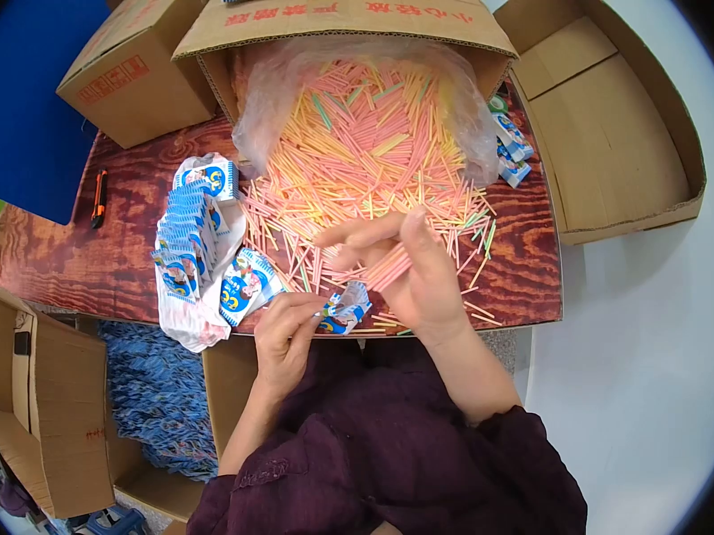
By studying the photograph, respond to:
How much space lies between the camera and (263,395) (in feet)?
0.945

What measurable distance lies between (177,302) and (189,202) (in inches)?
6.86

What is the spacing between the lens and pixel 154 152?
0.430 metres

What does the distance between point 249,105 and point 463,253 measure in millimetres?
388

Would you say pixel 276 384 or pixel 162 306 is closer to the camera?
pixel 276 384

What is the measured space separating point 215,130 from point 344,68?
0.280 meters

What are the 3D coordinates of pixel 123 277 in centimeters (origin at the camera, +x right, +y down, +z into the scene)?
(-44.8, 2.0, 39.3)

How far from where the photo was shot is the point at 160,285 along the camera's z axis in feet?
1.289

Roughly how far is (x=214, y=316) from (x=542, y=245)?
0.589 meters

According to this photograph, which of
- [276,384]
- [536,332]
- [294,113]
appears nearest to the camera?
[276,384]

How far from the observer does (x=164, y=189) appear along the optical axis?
1.390 feet

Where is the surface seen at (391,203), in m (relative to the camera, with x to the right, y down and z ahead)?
(0.052, -0.096, 0.406)

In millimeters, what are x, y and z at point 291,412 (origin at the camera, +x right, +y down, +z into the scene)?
(-102, 232, 390)

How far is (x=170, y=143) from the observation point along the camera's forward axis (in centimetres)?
43.4

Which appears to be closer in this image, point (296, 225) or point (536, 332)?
point (296, 225)

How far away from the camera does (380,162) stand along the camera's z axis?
0.401 m

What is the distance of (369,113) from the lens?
1.264 feet

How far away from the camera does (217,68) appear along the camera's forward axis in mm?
307

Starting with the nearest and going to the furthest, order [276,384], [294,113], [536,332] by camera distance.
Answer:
[276,384]
[294,113]
[536,332]

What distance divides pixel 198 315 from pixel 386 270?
336 millimetres

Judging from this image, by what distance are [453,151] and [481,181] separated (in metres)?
0.077

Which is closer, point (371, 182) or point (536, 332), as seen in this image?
point (371, 182)

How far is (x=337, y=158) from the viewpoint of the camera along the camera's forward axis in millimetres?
390
